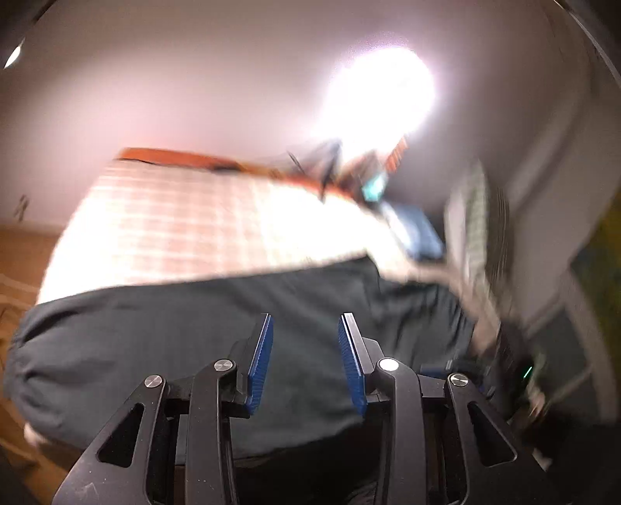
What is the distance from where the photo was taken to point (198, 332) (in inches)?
10.16

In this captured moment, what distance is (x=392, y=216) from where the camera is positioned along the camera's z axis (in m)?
0.70

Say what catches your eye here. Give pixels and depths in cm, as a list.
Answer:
- bright lamp [379,93]: 46.7 cm
- striped pillow [474,230]: 77.3 cm
- bed [186,230]: 34.6 cm
- folded blue cloth [421,233]: 72.2 cm
- pants [202,341]: 25.5 cm

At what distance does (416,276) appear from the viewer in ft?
1.91

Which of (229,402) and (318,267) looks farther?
(318,267)

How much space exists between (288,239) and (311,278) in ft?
0.33

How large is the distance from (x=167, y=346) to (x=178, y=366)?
0.087ft

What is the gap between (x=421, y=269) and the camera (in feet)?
2.07

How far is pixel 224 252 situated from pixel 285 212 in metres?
0.19

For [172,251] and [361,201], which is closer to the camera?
[172,251]

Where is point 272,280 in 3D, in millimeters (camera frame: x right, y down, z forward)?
(-50, 34, 348)

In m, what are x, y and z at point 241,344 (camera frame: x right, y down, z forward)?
(-0.027, 0.036, 0.092)

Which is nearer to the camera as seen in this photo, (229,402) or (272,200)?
(229,402)

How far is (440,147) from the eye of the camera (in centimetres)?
71.2

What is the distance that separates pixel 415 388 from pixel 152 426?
82 mm

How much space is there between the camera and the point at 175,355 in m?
0.23

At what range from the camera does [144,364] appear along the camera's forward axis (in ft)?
0.66

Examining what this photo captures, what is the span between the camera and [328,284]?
15.19 inches
